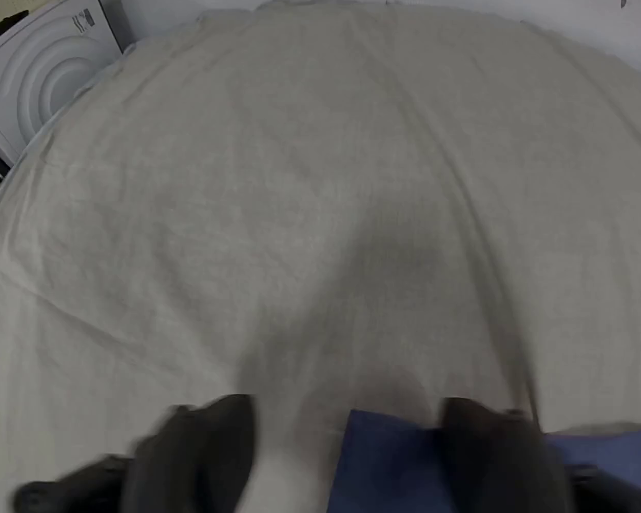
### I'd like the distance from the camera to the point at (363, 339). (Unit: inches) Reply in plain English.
The point at (363, 339) has a depth from the camera of 4.8 in.

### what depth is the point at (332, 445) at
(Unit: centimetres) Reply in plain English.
The camera is separated from the point at (332, 445) by 10.1 cm.

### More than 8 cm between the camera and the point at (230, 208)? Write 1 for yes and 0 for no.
1

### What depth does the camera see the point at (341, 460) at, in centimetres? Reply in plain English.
The point at (341, 460) sits 9.5 cm from the camera.

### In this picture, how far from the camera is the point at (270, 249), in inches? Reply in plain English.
In camera coordinates, the point at (270, 249) has a depth of 6.0 in.

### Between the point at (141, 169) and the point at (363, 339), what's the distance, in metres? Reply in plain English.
The point at (141, 169) and the point at (363, 339) sit about 0.228 m from each other.

